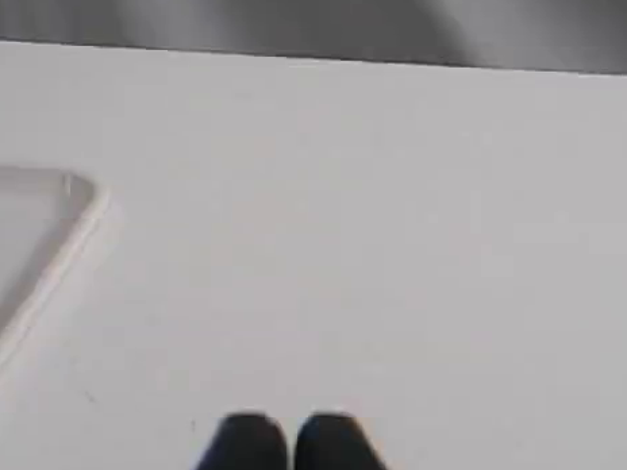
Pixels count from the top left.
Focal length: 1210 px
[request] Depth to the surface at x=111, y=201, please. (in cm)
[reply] 57
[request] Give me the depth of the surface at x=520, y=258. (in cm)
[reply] 54
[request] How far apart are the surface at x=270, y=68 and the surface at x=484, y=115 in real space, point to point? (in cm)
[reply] 13
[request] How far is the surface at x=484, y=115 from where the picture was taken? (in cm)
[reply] 67
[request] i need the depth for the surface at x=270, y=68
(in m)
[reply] 0.72
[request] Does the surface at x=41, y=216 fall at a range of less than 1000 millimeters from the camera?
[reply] Yes.
